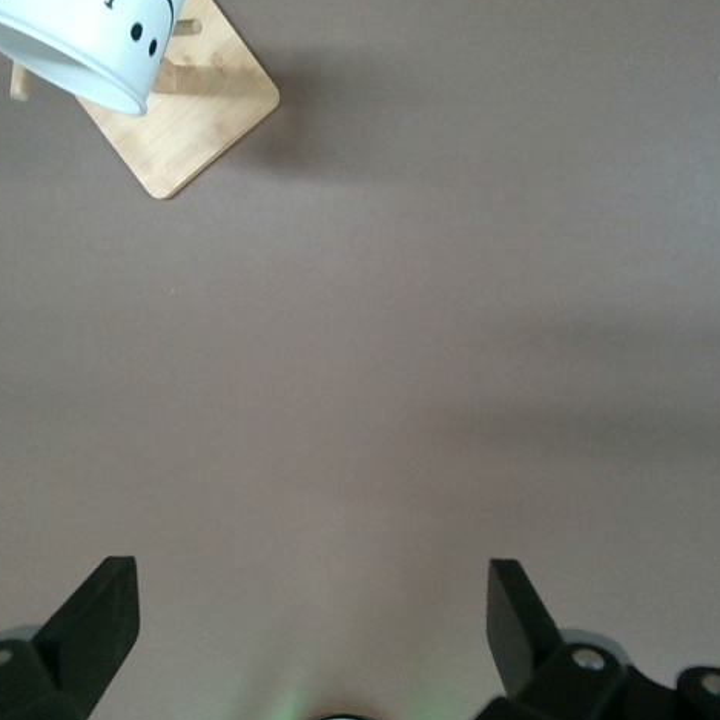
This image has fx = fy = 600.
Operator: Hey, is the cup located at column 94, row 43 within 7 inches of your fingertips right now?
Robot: no
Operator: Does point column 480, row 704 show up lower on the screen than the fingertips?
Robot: yes
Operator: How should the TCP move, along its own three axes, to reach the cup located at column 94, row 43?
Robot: 4.7 inches left, then 8.3 inches up, then 5.9 inches forward
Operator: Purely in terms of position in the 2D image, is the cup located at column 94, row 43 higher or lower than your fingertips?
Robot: higher
